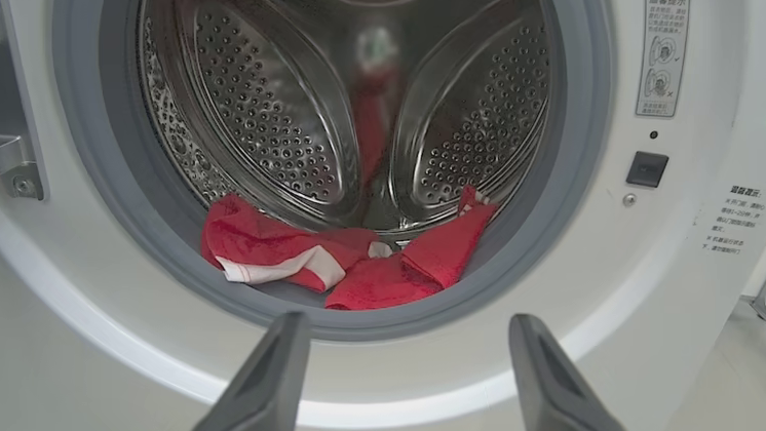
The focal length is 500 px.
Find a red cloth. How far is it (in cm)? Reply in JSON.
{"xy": [260, 250], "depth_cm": 36.2}
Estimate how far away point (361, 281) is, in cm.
37.6
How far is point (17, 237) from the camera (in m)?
0.322
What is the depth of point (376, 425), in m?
0.403
